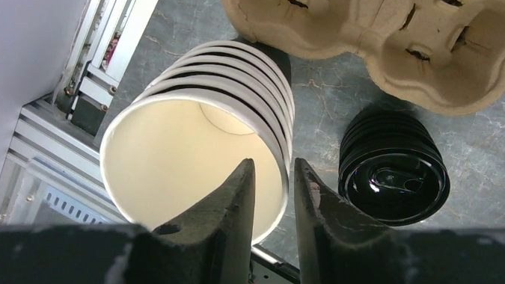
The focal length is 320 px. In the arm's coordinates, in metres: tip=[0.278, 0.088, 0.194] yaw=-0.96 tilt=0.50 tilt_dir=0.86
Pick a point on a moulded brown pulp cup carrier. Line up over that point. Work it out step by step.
Moulded brown pulp cup carrier: at (436, 11)
Spot straight below the gripper: (299, 71)
Offset right in the picture: about 0.108 m
Offset up in the picture: about 0.058 m
Picture right, in the arm's axes = (cos(yaw), sin(yaw)) = (cos(-0.96), sin(-0.96)) = (0.574, -0.819)
Picture up, in the arm's axes = (-sin(yaw), cos(yaw)) = (0.819, 0.574)
Move = offset right * picture right + offset up * picture up = 0.108 * (0.574, -0.819) + 0.058 * (0.819, 0.574) = (0.109, -0.055) m
Goal = tip + move = (0.278, 0.088) + (0.109, -0.055) = (0.387, 0.033) m
Length of the move = sqrt(0.109^2 + (-0.055)^2) = 0.122 m
Lined up before moving (within 0.02 m)? 0.122 >= 0.02, so no
